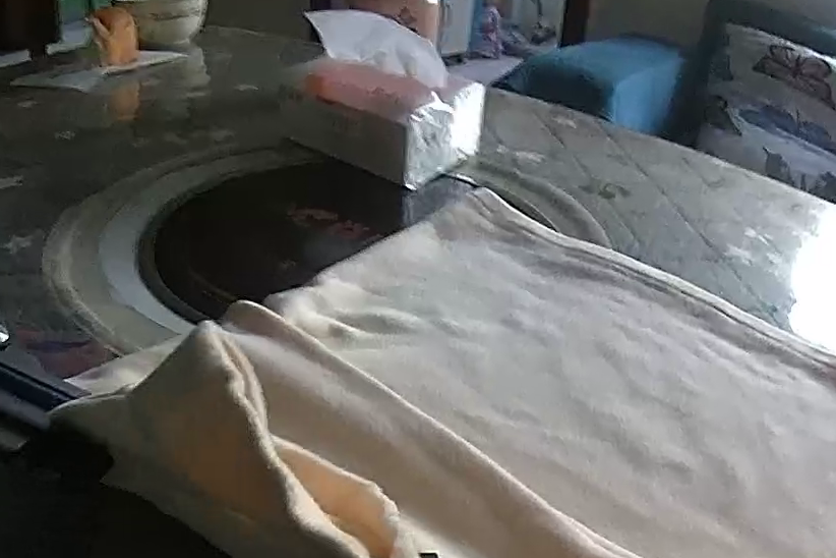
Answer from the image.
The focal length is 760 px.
**Determine whether the bowl near 167,16 is down or up from the cream garment near 494,393 in the image.**
Up.

**Which side of the cream garment near 494,393 is the bowl near 167,16 on in the image, left or right?**
Left.

**Which way, left or right, should the tissue box near 398,126 be dragged across the image to reach the bowl near 167,16?**
Left.

**The tissue box near 398,126 is staying where it is; to get the bowl near 167,16 there, must it go farther from the camera or closer to it?**
Closer.

**When the cream garment near 494,393 is moved over to the tissue box near 398,126, does it end up farther from the camera or closer to it?**
Farther.

**Which direction on screen, down or up, brings the bowl near 167,16 to the tissue box near 398,126?**
Down.

